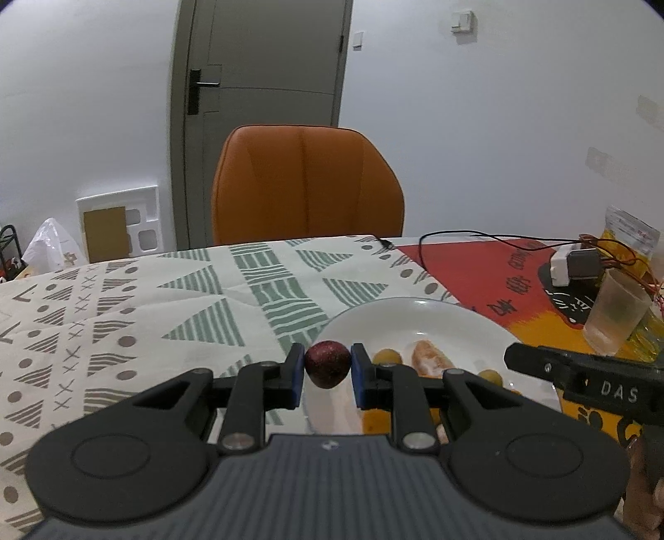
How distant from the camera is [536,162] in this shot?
0.65 m

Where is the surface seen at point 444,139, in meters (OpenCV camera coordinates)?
(0.401, -0.482, 0.951)

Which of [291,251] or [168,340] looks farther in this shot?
[291,251]

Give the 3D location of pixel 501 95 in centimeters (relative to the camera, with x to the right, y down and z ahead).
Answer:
(50.5, -53.4, 68.7)

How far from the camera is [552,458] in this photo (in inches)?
1.73

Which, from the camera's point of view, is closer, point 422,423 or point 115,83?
point 422,423

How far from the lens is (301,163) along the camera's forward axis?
2.268 ft

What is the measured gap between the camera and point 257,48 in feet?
3.90

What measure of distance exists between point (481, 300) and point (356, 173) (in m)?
0.48

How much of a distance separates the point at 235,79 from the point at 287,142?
94.3 cm

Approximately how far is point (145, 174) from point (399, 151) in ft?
3.98

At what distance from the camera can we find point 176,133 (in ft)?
4.11

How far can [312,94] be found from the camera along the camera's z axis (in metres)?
1.43

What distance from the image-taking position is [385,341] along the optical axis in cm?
26.5

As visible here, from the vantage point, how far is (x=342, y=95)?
1491 millimetres

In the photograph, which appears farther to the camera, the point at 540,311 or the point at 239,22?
the point at 239,22

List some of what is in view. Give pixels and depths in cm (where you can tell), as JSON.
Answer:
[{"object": "translucent cup", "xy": [614, 315]}, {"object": "white plate", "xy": [414, 307], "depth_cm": 28.4}, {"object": "white adapter", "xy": [565, 266], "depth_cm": 42.9}, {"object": "patterned tablecloth", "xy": [124, 323], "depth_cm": 25.6}, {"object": "dark red fruit", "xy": [327, 364], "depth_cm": 12.9}, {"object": "door", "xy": [265, 83], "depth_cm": 130.9}]

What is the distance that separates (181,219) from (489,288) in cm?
150.1
